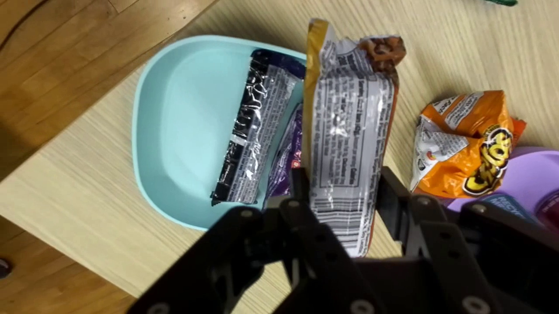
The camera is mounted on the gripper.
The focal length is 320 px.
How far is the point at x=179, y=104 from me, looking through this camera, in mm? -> 274
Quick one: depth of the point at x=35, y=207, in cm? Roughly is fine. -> 33
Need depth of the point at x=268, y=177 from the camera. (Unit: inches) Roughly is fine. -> 12
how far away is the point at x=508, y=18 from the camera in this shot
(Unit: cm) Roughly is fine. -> 25
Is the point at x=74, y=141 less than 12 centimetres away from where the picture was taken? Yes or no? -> No.
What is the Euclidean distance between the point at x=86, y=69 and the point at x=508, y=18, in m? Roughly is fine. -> 1.06
